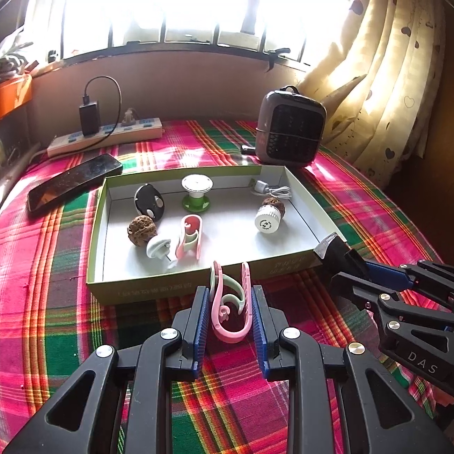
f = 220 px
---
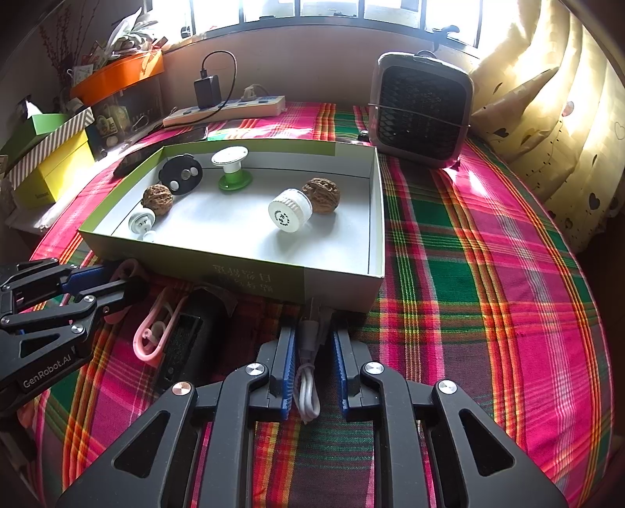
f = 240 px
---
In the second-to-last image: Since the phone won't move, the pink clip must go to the left in the image to meet it.
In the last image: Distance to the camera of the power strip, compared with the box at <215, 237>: farther.
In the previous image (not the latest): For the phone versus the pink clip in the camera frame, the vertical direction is up.
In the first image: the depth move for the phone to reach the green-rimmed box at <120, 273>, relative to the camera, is closer
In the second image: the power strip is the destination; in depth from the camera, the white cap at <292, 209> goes farther
